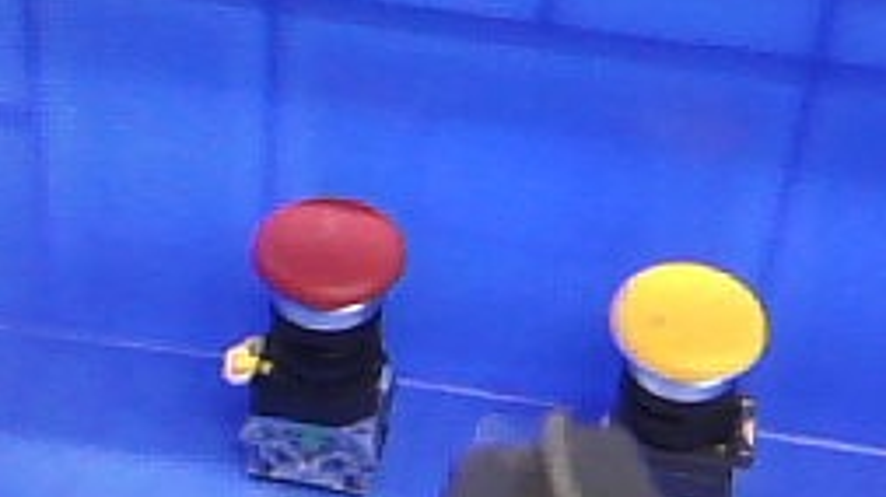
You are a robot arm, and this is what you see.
Turned a quarter turn counterclockwise, would the red button at pixel (334, 257) sit above the yellow button at pixel (684, 320) in the picture?
Answer: No
A crop window starts centred on the image; to bring it closer to the yellow button at pixel (684, 320), should it slide right or left?
Answer: Right
